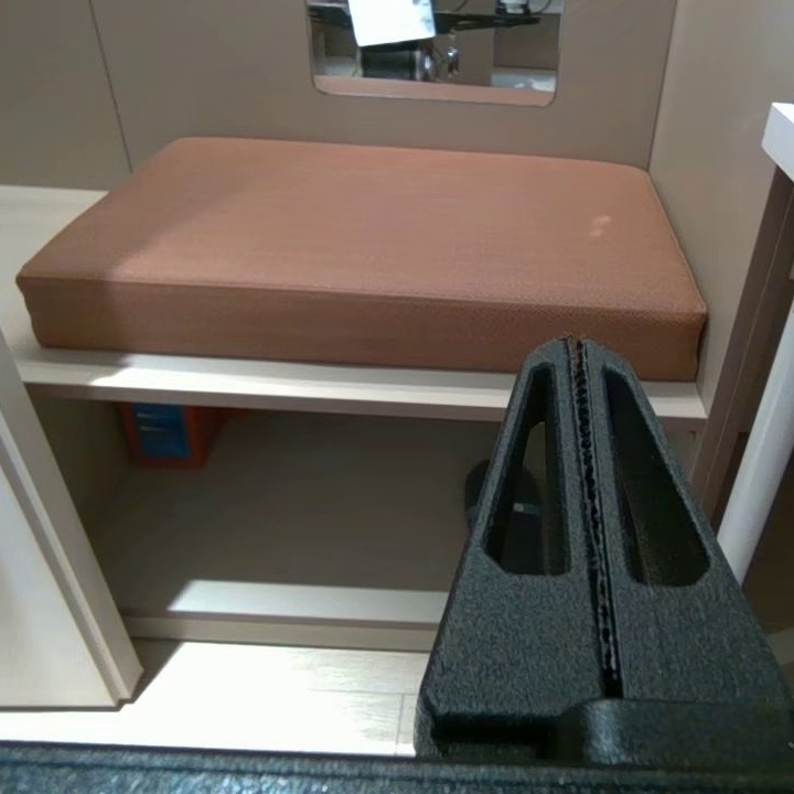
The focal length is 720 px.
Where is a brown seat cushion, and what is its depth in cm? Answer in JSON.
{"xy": [272, 249], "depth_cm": 73.4}
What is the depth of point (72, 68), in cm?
96.2
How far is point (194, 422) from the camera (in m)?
1.063
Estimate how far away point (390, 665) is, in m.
0.920
